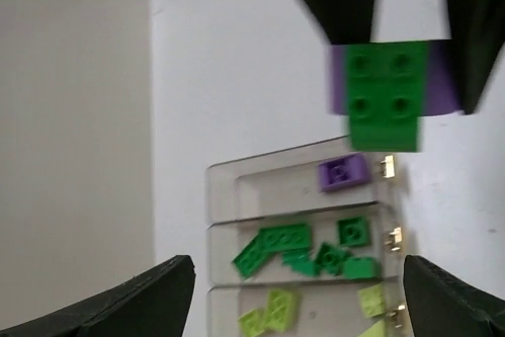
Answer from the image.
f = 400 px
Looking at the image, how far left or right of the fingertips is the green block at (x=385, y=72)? Around 0.036m right.
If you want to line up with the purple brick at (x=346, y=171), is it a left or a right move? The answer is right.
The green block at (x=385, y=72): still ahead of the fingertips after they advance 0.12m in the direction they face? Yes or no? no
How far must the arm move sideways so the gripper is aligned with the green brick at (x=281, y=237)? It's 0.030m left.
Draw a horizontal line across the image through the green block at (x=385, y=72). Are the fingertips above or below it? The fingertips appear below the green block at (x=385, y=72) in the image.
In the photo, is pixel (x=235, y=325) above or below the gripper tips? Pixel (x=235, y=325) appears below the gripper tips in the photo.
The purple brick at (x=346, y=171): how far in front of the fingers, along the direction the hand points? 0.263m more.
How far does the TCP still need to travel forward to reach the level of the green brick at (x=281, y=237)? 0.219m or so.
